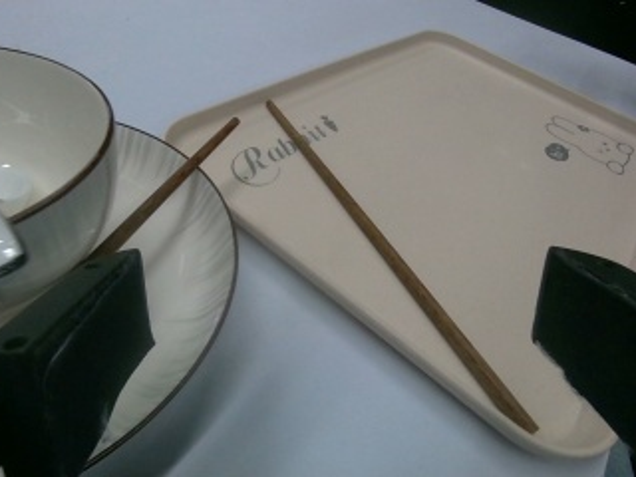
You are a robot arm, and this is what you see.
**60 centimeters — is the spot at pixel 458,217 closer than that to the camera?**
yes

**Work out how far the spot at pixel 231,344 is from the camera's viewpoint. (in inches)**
7.0 inches

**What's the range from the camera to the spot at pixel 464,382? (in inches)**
7.5 inches

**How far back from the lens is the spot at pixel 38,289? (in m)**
0.130 meters

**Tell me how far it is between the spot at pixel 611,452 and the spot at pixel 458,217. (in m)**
0.138 meters

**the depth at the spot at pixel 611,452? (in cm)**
18.6 centimeters

